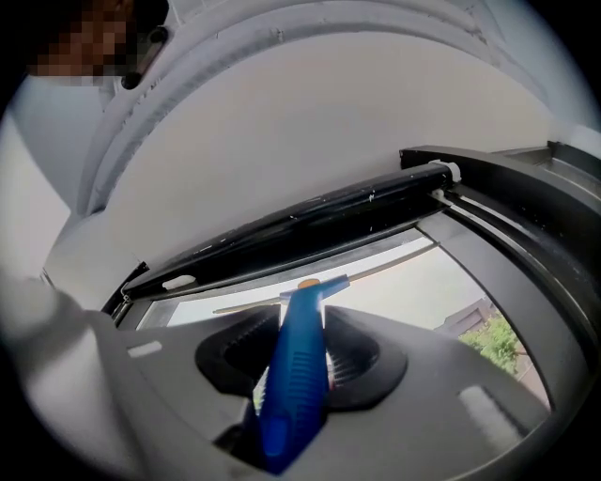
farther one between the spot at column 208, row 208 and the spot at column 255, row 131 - the spot at column 208, row 208
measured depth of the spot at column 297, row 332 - 86 mm
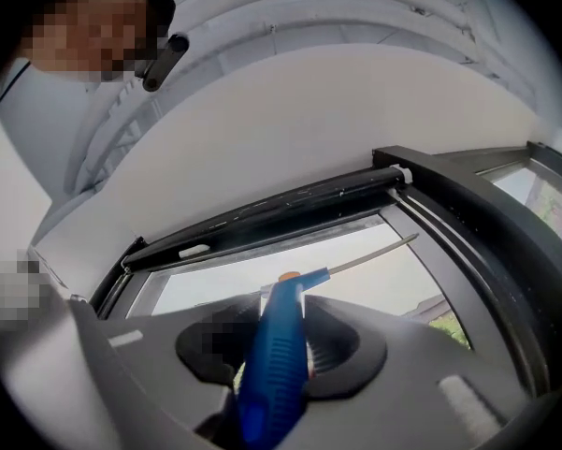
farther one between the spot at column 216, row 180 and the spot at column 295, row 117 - the spot at column 216, row 180
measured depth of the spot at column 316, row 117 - 254 mm
